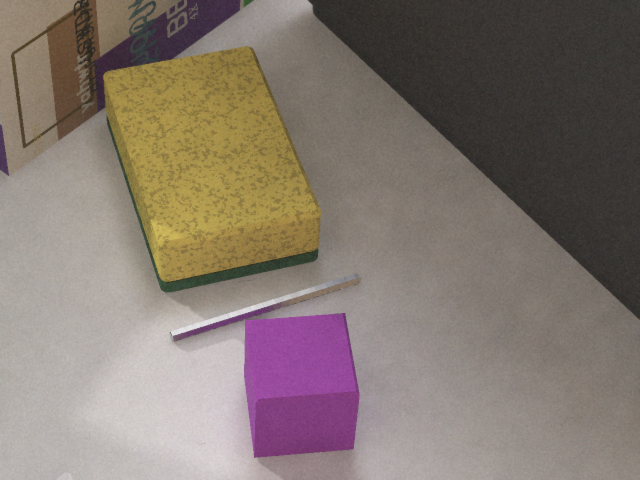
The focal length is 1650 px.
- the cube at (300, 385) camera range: 59.0 cm
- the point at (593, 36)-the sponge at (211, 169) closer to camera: The point at (593, 36)
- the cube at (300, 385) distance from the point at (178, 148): 13.1 cm
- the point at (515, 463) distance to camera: 61.7 cm
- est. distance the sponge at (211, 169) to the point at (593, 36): 18.0 cm
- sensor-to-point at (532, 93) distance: 62.1 cm
